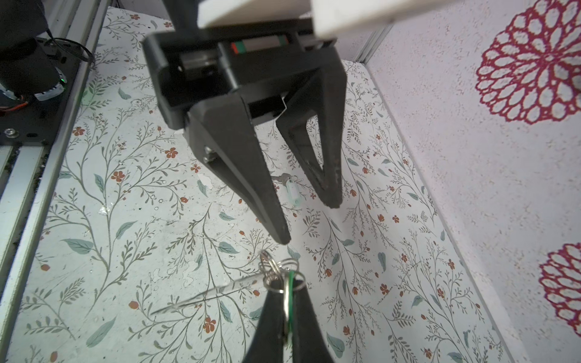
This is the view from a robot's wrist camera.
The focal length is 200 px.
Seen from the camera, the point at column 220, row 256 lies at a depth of 11.6 inches.
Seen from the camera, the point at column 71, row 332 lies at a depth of 8.5 inches.
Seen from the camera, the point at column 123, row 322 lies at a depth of 9.1 inches.
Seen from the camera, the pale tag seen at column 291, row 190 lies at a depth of 15.1 inches.
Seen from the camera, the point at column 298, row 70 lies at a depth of 4.0 inches.
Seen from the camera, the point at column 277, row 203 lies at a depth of 4.1 inches.
